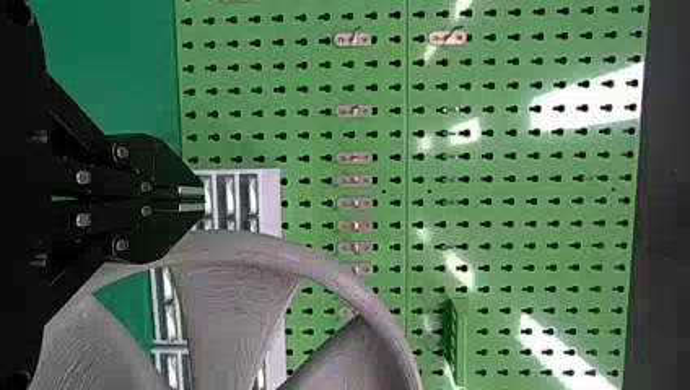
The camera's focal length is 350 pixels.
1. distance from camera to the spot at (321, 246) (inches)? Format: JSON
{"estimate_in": 31.2}
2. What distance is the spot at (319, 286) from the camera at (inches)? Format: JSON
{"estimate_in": 31.5}
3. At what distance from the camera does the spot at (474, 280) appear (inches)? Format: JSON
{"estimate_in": 31.0}
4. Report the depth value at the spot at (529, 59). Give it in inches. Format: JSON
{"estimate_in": 29.0}
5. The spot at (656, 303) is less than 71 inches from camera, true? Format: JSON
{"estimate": true}
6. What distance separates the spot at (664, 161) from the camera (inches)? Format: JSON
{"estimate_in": 32.0}
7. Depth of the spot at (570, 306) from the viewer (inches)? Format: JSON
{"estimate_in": 30.8}
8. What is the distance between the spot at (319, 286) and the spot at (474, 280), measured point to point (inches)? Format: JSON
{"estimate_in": 13.7}
